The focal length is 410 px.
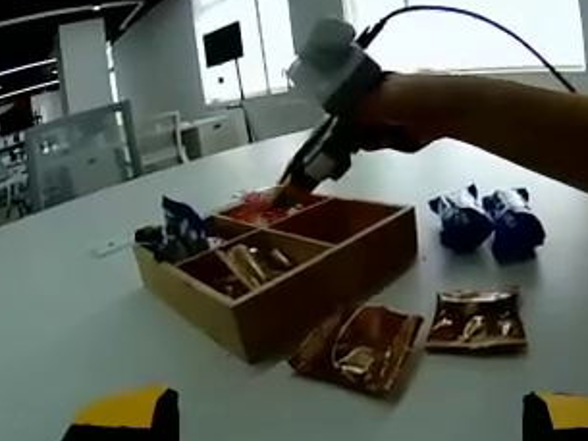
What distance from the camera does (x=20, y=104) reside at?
481.5cm

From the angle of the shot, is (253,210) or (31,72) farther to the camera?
(31,72)

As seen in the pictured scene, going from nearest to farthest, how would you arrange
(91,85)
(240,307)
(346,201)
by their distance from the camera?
1. (240,307)
2. (346,201)
3. (91,85)

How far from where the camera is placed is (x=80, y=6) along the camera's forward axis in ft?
13.779

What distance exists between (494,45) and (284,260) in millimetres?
2418

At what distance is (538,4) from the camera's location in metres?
1.785

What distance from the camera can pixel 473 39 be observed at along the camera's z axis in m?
2.196

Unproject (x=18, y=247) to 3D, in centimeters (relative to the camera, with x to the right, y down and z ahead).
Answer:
(-54.8, 5.6, 66.2)

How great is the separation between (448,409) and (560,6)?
245.1 cm

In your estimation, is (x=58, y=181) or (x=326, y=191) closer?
(x=326, y=191)

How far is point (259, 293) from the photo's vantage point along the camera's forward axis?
0.857 ft

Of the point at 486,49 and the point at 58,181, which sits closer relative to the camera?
the point at 58,181

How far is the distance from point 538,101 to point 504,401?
24.3cm

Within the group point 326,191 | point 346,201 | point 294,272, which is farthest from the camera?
point 326,191

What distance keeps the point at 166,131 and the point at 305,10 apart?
156.0cm

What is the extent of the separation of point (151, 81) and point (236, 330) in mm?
6014

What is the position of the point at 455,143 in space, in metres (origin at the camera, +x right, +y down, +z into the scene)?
(0.366, -0.176, 0.857)

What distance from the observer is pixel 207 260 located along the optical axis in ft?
1.134

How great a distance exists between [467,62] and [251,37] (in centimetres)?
231.0

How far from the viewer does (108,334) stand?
1.073ft

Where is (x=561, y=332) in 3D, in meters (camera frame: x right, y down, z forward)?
(0.174, 0.076, 0.217)

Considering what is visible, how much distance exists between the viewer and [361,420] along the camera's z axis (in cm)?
19.7

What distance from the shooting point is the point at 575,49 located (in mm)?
1730
